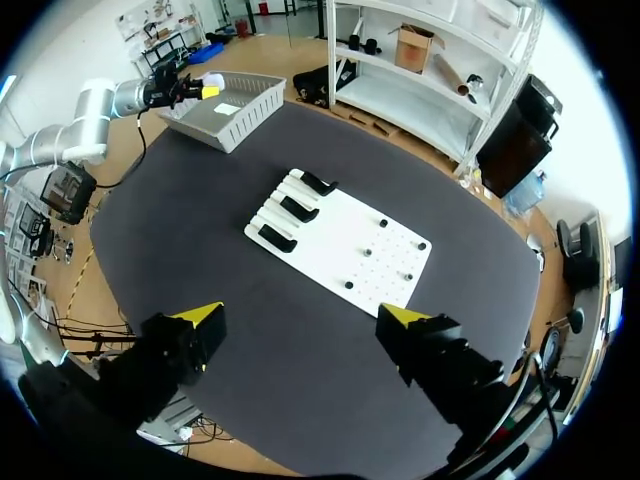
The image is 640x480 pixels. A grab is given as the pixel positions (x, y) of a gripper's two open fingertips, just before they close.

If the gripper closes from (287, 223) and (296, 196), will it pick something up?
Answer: Yes

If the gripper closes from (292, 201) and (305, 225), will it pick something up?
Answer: No

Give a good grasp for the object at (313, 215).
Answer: [[292, 223], [306, 204]]

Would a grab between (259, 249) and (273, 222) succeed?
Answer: Yes

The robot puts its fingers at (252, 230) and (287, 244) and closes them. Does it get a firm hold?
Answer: No

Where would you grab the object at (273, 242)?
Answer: [[272, 254], [286, 232]]

